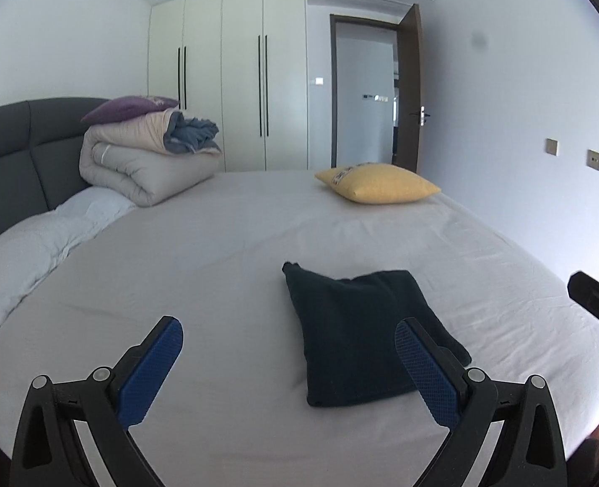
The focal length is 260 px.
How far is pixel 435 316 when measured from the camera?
395mm

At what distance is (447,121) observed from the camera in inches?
77.14

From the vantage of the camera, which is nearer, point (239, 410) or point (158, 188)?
point (239, 410)

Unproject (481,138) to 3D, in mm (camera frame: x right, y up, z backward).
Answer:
(1508, 861, -1606)

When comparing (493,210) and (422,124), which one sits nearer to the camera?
(493,210)

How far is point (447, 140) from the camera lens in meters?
2.030

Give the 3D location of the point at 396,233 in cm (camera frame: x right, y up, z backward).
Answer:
(29.8, 3.1, -75.1)

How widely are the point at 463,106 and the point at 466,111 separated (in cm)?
6.4

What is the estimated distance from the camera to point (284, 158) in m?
2.392

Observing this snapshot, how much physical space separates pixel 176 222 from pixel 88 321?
51.8 cm

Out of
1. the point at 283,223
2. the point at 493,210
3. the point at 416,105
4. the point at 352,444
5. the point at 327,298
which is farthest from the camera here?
the point at 416,105

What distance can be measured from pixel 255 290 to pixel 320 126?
2.441 m

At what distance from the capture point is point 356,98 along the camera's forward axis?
3.164m

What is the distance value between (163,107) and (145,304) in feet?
3.242

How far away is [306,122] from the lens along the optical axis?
228.2 centimetres

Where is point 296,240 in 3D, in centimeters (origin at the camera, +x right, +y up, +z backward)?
(-0.8, 0.8, -71.5)

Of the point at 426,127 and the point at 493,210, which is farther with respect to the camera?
the point at 426,127

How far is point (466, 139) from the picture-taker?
1.783 meters

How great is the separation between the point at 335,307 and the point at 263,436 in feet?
0.723

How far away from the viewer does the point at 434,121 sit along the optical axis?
84.73 inches

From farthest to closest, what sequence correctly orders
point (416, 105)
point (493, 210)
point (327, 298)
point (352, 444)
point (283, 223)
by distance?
point (416, 105), point (493, 210), point (283, 223), point (327, 298), point (352, 444)

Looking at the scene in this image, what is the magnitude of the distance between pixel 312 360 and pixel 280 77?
237.8cm

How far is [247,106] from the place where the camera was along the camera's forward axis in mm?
2072
